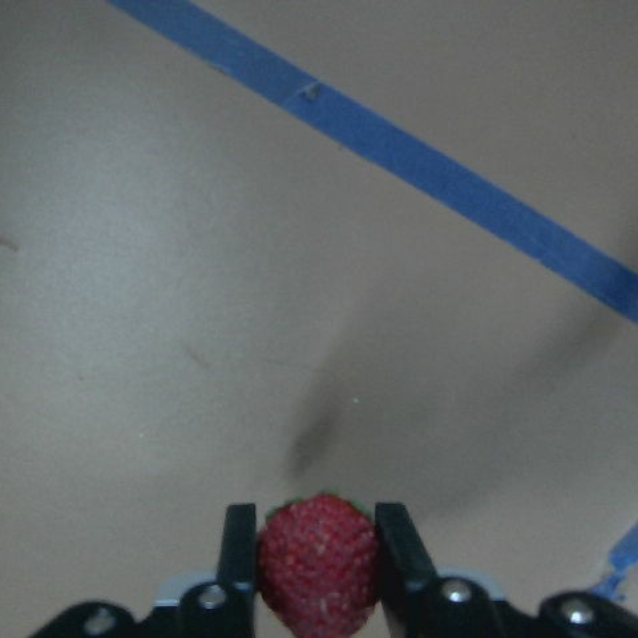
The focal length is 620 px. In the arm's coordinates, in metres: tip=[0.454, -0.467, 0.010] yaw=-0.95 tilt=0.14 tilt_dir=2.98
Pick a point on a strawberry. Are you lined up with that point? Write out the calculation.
Strawberry: pixel (319, 570)
Where the gripper would land: (316, 543)
Gap right in the picture ≈ 0.001 m
Gap up in the picture ≈ 0.009 m (as if seen from straight overhead; perspective puts the point's pixel below the landing spot)
Picture right, in the arm's axes = (cos(yaw), sin(yaw)) = (cos(-0.95), sin(-0.95)) = (0.582, -0.813)
Picture up, in the arm's axes = (-sin(yaw), cos(yaw)) = (0.813, 0.582)
Move = gap right × picture right + gap up × picture up = 0.001 × (0.582, -0.813) + 0.009 × (0.813, 0.582) = (0.008, 0.004) m
Goal = tip + move = (0.454, -0.467) + (0.008, 0.004) = (0.462, -0.463) m
Length of the move = √(0.008² + 0.004²) = 0.009 m
Lined up (within 0.02 m)? 0.009 < 0.02, so yes
